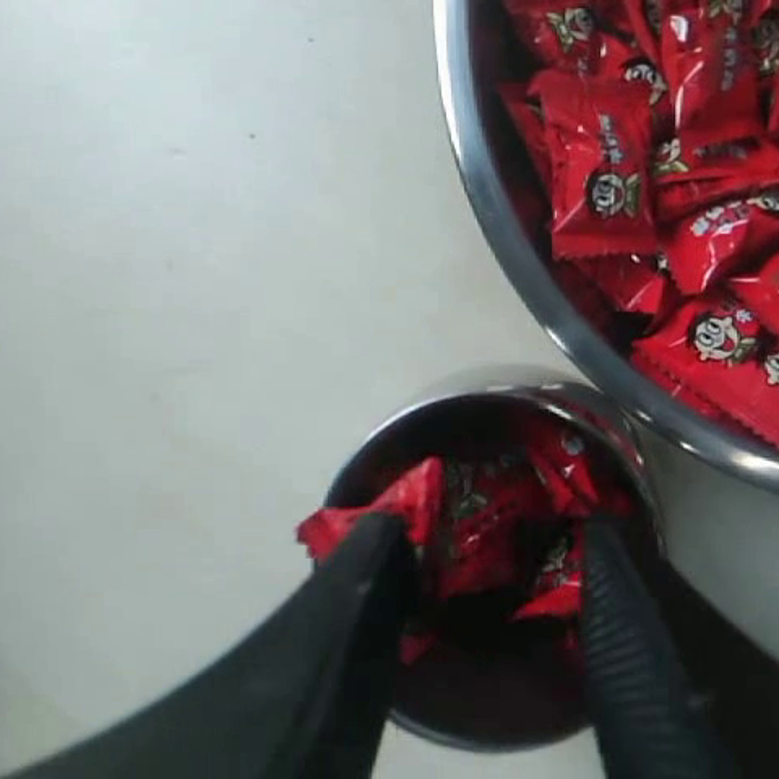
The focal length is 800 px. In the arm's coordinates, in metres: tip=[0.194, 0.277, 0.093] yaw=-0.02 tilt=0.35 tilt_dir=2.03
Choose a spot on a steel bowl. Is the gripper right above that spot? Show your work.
Steel bowl: pixel (516, 276)
Going straight down, the gripper lands at: (535, 483)
Gap right in the image ≈ -0.006 m
Gap up in the image ≈ 0.047 m
Image right, in the arm's axes = (cos(yaw), sin(yaw)) = (cos(-0.02), sin(-0.02)) = (1.000, -0.020)
Image up, in the arm's axes = (-sin(yaw), cos(yaw)) = (0.020, 1.000)
Move = gap right × image right + gap up × image up = -0.006 × (1.000, -0.020) + 0.047 × (0.020, 1.000) = (-0.005, 0.047) m
Target = tip + move = (0.194, 0.277) + (-0.005, 0.047) = (0.189, 0.324) m
Length of the move = √((-0.005)² + 0.047²) = 0.047 m
Lined up (within 0.02 m)? 0.047 ≥ 0.02, so no
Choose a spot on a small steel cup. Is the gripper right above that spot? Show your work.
Small steel cup: pixel (460, 395)
Going straight down, the gripper lands at: (535, 483)
Gap right in the image ≈ -0.010 m
Gap up in the image ≈ 0.023 m
Image right, in the arm's axes = (cos(yaw), sin(yaw)) = (cos(-0.02), sin(-0.02)) = (1.000, -0.020)
Image up, in the arm's axes = (-sin(yaw), cos(yaw)) = (0.020, 1.000)
Move = gap right × image right + gap up × image up = -0.010 × (1.000, -0.020) + 0.023 × (0.020, 1.000) = (-0.010, 0.023) m
Target = tip + move = (0.194, 0.277) + (-0.010, 0.023) = (0.184, 0.300) m
Length of the move = √((-0.010)² + 0.023²) = 0.025 m
Lined up (within 0.02 m)? 0.025 ≥ 0.02, so no
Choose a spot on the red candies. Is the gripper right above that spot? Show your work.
Red candies: pixel (760, 195)
Going straight down, the gripper lands at: (535, 483)
Gap right in the image ≈ 0.052 m
Gap up in the image ≈ 0.069 m
Image right, in the arm's axes = (cos(yaw), sin(yaw)) = (cos(-0.02), sin(-0.02)) = (1.000, -0.020)
Image up, in the arm's axes = (-sin(yaw), cos(yaw)) = (0.020, 1.000)
Move = gap right × image right + gap up × image up = 0.052 × (1.000, -0.020) + 0.069 × (0.020, 1.000) = (0.053, 0.068) m
Target = tip + move = (0.194, 0.277) + (0.053, 0.068) = (0.247, 0.345) m
Length of the move = √(0.053² + 0.068²) = 0.086 m
Lined up (within 0.02 m)? 0.086 ≥ 0.02, so no
